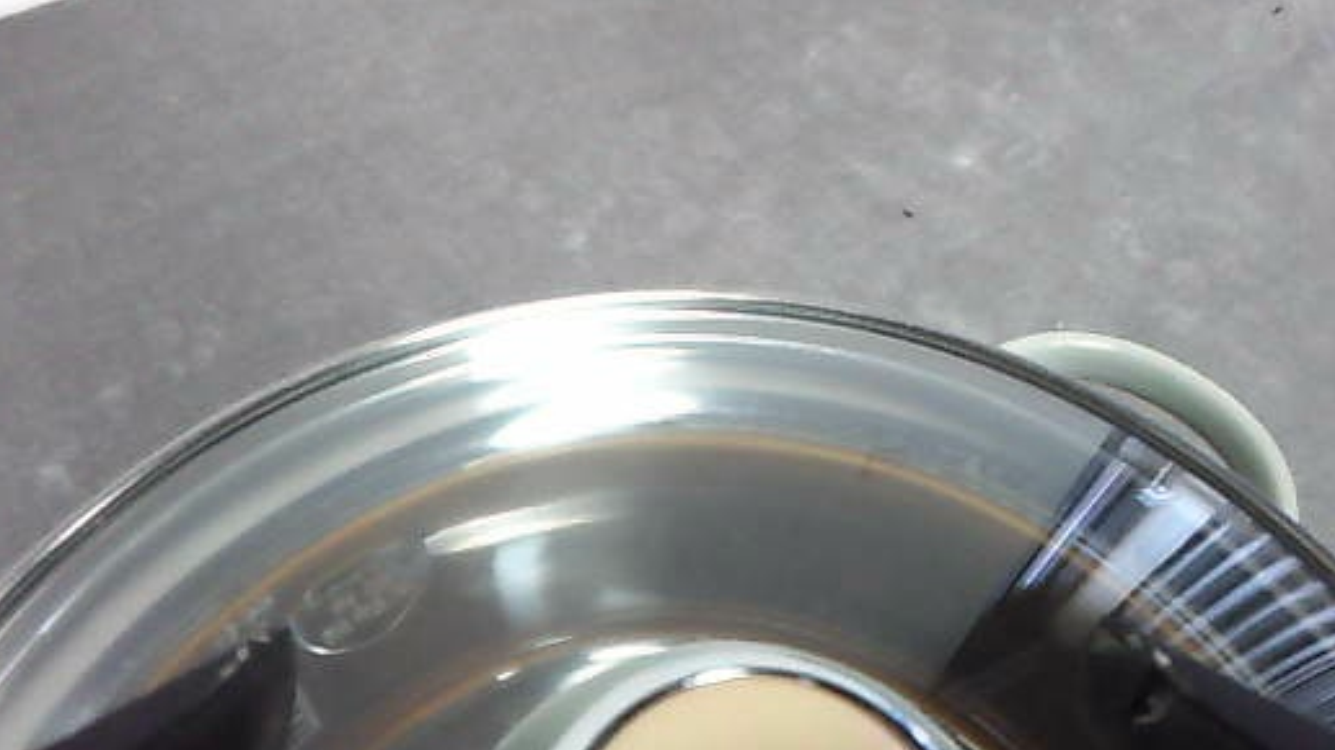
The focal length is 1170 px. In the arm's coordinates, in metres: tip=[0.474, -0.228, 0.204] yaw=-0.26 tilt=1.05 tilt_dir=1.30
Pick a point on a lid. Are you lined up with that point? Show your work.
Lid: pixel (500, 508)
Spot straight below the gripper: (693, 663)
Gap right in the image ≈ -0.034 m
Gap up in the image ≈ 0.059 m
Image right, in the arm's axes = (cos(yaw), sin(yaw)) = (cos(-0.26), sin(-0.26)) = (0.966, -0.257)
Image up, in the arm's axes = (-sin(yaw), cos(yaw)) = (0.257, 0.966)
Move = gap right * image right + gap up * image up = -0.034 * (0.966, -0.257) + 0.059 * (0.257, 0.966) = (-0.018, 0.066) m
Target = tip + move = (0.474, -0.228) + (-0.018, 0.066) = (0.456, -0.162) m
Distance to move = sqrt((-0.018)^2 + 0.066^2) = 0.068 m
Lined up (within 0.02 m)? 0.068 >= 0.02, so no
